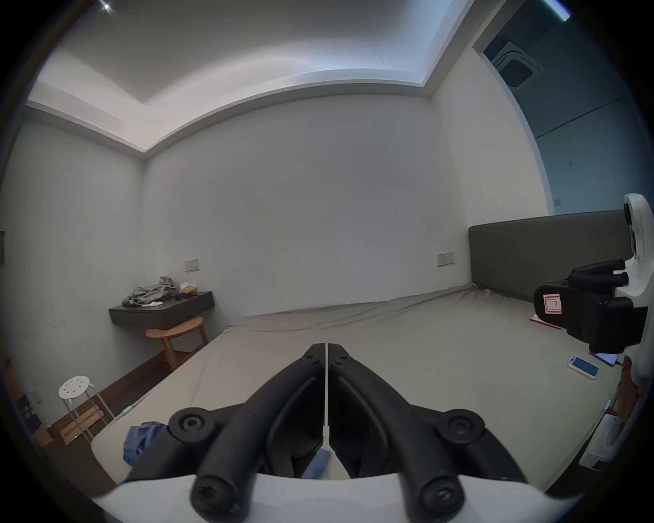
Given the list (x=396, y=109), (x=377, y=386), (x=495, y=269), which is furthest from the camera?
(x=396, y=109)

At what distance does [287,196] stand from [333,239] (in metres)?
0.498

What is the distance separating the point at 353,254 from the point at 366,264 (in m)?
0.123

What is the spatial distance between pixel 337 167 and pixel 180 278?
174.2 cm

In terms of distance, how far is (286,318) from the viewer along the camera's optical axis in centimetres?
136.2

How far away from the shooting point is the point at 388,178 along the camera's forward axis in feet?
4.567

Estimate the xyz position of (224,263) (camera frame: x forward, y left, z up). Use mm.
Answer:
(1479, 861, -6)

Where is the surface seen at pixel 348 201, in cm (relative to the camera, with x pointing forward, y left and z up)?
(141.6, -16.1, 46.5)

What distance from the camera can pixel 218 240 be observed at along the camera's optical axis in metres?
1.468

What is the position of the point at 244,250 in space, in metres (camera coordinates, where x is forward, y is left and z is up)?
(1.467, 0.668, 0.093)

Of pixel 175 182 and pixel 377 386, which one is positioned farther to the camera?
pixel 175 182

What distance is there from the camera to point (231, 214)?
1450 millimetres

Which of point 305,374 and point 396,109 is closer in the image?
point 305,374

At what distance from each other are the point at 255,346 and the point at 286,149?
145.7 centimetres

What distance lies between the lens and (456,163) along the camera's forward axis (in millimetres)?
1339

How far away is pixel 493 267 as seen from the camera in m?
1.088

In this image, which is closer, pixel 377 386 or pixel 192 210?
pixel 377 386

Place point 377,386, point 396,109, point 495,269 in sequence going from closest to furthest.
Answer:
point 377,386 < point 495,269 < point 396,109

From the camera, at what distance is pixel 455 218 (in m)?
1.391

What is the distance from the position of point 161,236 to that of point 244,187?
3.479 ft

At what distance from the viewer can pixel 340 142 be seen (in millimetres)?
1385

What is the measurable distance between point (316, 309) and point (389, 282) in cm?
60.4

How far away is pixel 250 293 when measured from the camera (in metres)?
1.489
